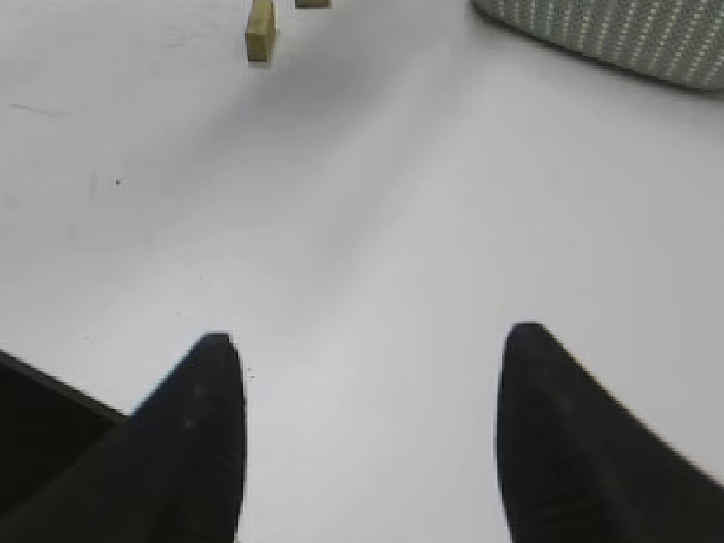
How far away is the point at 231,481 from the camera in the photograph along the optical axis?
112 mm

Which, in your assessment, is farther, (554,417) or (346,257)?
(346,257)

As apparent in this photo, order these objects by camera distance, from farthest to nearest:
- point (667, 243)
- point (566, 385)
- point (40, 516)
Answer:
point (667, 243) > point (566, 385) > point (40, 516)

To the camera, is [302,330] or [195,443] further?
[302,330]

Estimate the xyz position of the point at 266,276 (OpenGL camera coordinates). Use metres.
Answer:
(-0.045, -0.002, -0.400)

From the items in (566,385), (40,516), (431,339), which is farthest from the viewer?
(431,339)

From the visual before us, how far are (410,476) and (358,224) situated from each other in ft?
0.420

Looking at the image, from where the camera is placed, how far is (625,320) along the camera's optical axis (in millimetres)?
390

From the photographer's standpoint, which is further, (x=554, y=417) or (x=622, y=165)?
(x=622, y=165)

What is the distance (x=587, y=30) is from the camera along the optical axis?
46.9 centimetres

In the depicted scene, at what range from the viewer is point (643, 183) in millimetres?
437

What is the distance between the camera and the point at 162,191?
1.405 feet

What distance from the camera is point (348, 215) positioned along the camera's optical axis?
422 mm

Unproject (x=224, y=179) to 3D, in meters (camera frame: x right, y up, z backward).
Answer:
(-0.070, 0.047, -0.433)

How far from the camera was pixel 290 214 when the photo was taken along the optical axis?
16.58 inches

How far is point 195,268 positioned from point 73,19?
0.653 feet

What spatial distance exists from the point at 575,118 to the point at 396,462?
0.223 meters

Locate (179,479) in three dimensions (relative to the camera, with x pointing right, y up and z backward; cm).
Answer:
(-1.8, -2.0, -8.7)

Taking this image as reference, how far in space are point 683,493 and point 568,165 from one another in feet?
1.248

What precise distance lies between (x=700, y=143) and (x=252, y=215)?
0.243m

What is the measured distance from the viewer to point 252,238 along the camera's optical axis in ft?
1.353

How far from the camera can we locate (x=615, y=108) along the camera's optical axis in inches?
18.47

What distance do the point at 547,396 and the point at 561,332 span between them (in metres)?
0.297
